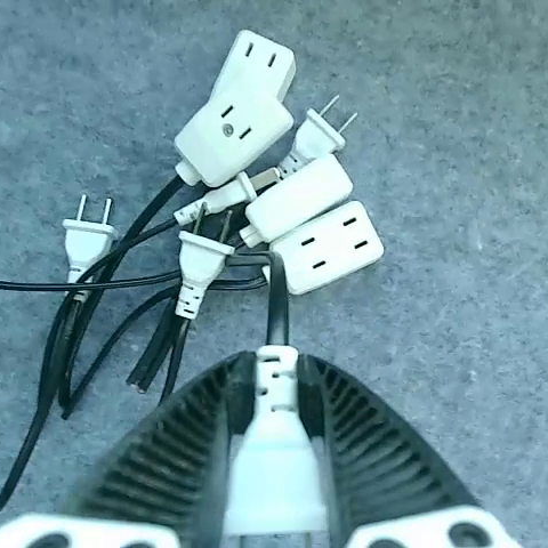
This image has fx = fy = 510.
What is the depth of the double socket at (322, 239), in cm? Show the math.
Actual size: about 3.0 cm
Edges: (313, 219), (340, 277)
Size in the image = sqrt((340 - 313)^2 + (277 - 219)^2) = 64 px
Distance from the camera = focal length * actual size / size in the image = 510 * 3.0 / 64 = 23.9 cm
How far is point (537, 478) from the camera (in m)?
0.250
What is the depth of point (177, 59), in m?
0.266
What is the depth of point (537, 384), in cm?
25.4
